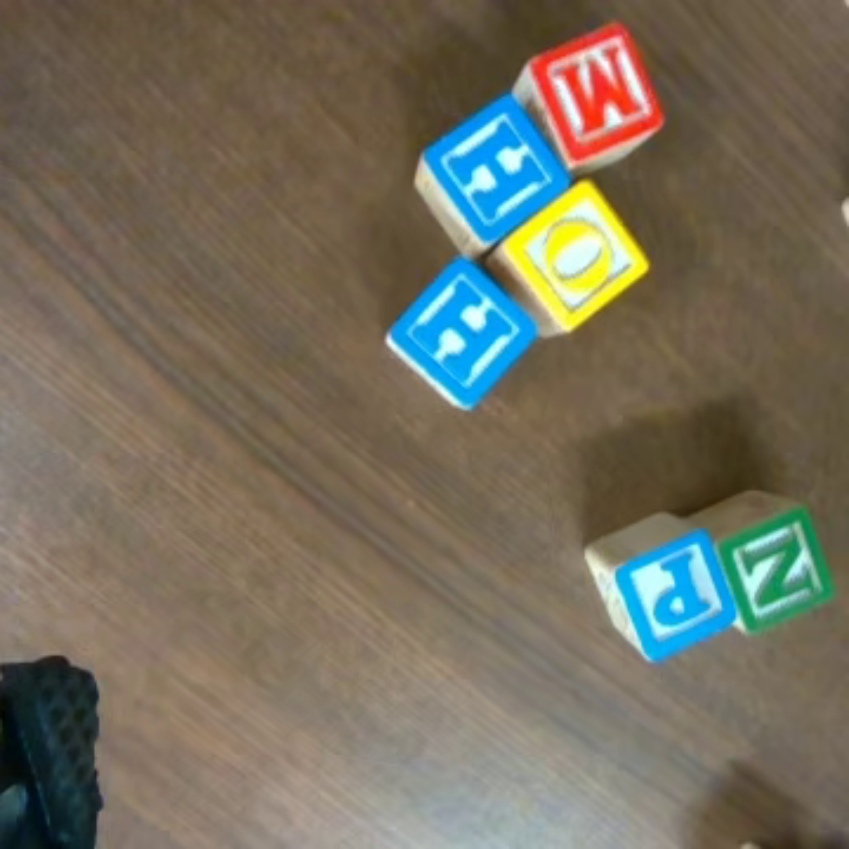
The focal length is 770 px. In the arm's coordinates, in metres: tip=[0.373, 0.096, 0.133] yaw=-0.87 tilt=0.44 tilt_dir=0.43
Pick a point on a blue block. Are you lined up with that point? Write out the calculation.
Blue block: at (678, 600)
Spot straight below the gripper: (410, 521)
Offset right in the image ≈ 0.075 m
Offset up in the image ≈ -0.019 m
Image right, in the arm's axes = (cos(yaw), sin(yaw)) = (cos(-0.87), sin(-0.87)) = (0.645, -0.764)
Image up, in the arm's axes = (-sin(yaw), cos(yaw)) = (0.764, 0.645)
Move = offset right × image right + offset up × image up = 0.075 × (0.645, -0.764) + (-0.019) × (0.764, 0.645) = (0.034, -0.070) m
Goal = tip + move = (0.373, 0.096) + (0.034, -0.070) = (0.407, 0.026) m
Distance to move = √(0.034² + (-0.070)²) = 0.078 m
Lined up (within 0.02 m)? 0.078 ≥ 0.02, so no
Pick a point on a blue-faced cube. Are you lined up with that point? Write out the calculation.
Blue-faced cube: at (463, 333)
Spot straight below the gripper: (410, 521)
Offset right in the image ≈ 0.012 m
Offset up in the image ≈ 0.055 m
Image right, in the arm's axes = (cos(yaw), sin(yaw)) = (cos(-0.87), sin(-0.87)) = (0.645, -0.764)
Image up, in the arm's axes = (-sin(yaw), cos(yaw)) = (0.764, 0.645)
Move = offset right × image right + offset up × image up = 0.012 × (0.645, -0.764) + 0.055 × (0.764, 0.645) = (0.050, 0.026) m
Goal = tip + move = (0.373, 0.096) + (0.050, 0.026) = (0.423, 0.122) m
Distance to move = √(0.050² + 0.026²) = 0.056 m
Lined up (within 0.02 m)? 0.056 ≥ 0.02, so no
